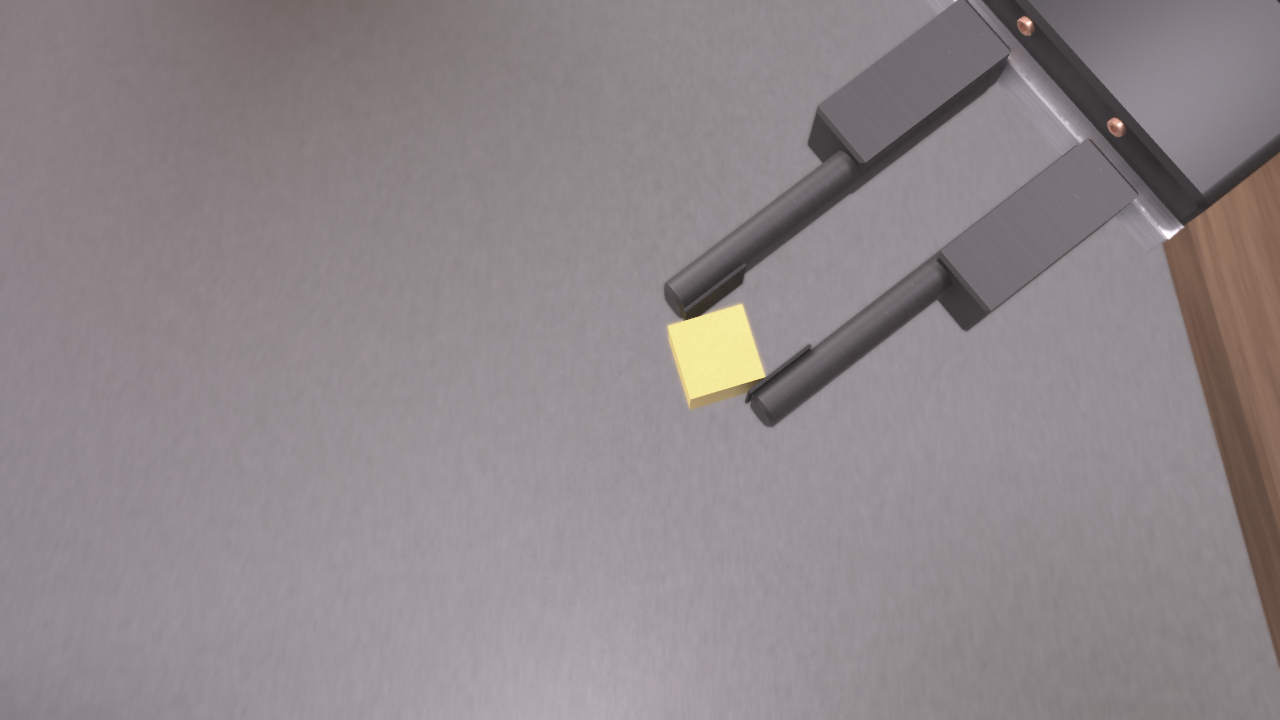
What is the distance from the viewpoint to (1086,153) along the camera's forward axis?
30.6 cm

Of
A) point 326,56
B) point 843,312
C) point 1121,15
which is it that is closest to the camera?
point 1121,15

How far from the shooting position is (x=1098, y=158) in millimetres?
305

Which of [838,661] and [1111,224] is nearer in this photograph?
[838,661]

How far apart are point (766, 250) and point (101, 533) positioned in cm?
129.2

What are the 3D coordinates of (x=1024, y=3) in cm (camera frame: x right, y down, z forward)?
(9.5, -8.9, 30.6)

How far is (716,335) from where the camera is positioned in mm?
304

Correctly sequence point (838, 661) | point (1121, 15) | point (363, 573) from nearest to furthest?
point (1121, 15) < point (838, 661) < point (363, 573)

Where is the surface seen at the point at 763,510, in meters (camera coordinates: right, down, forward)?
(0.138, 0.168, 1.375)

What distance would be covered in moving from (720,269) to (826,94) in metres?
1.498

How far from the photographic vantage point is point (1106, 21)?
304 mm

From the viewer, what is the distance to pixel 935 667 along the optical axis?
1.260 m

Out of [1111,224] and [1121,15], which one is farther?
[1111,224]

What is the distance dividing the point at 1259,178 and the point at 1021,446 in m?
0.986

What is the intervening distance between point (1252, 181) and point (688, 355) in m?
0.266

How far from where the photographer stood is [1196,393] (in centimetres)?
142.7

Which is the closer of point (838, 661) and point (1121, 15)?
point (1121, 15)

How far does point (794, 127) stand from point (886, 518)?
2.005 ft

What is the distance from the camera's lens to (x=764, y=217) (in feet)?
1.017

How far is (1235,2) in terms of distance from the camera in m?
0.303

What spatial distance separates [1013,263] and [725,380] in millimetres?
76

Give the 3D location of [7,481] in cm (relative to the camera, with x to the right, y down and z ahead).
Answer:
(-74.7, 14.3, 145.7)

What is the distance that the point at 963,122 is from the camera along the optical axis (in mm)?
1696
